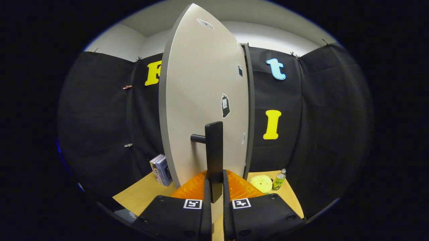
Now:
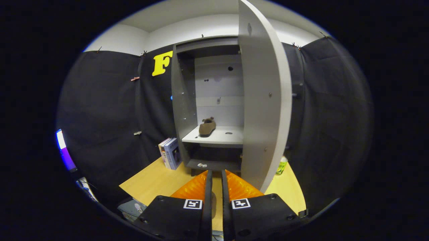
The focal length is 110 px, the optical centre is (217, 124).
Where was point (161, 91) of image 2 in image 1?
[153, 102]
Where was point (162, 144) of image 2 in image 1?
[153, 161]
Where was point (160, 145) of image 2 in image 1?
[151, 162]
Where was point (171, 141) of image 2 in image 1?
[162, 158]
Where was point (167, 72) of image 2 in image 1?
[160, 82]
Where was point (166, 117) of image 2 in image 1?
[158, 131]
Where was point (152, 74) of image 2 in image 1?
[145, 83]
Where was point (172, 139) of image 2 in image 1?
[164, 157]
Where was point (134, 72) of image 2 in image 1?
[127, 79]
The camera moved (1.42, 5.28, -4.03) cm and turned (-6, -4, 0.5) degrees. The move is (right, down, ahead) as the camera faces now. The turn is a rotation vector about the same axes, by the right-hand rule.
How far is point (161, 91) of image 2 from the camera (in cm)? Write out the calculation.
Same point in image 1: (153, 102)
Lens distortion: too large to triangulate
Depth by eye: about 90.6 cm
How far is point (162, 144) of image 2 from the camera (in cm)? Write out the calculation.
Same point in image 1: (153, 161)
Lens distortion: too large to triangulate
Depth by eye: about 65.4 cm
